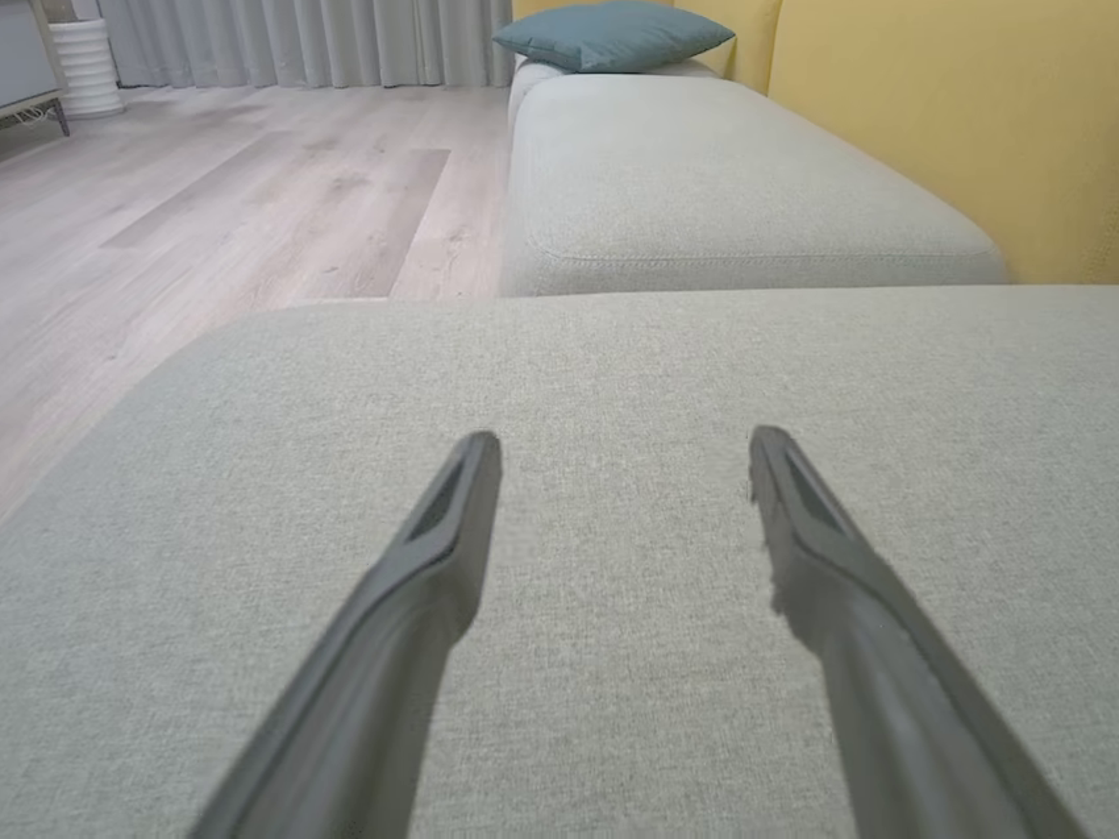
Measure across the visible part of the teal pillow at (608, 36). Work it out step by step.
Real size: about 60.5 cm
Edge pixels: (502, 44), (725, 28)
Size in pixels = sqrt((725 - 502)^2 + (44 - 28)^2) = 224 px
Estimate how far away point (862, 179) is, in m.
0.812
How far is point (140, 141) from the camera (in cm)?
229.9
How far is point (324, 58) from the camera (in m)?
3.290
